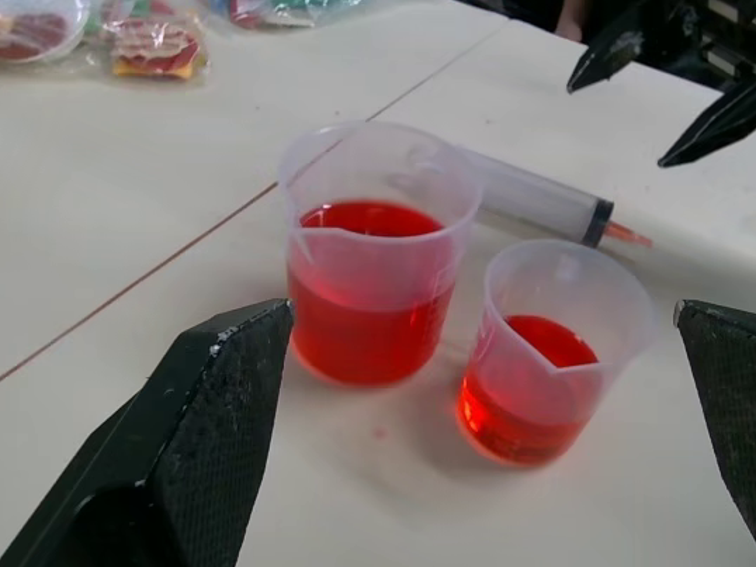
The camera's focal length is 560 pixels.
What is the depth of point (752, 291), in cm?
40.1
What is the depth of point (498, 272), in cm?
26.2
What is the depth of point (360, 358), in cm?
27.3
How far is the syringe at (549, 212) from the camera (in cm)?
41.1
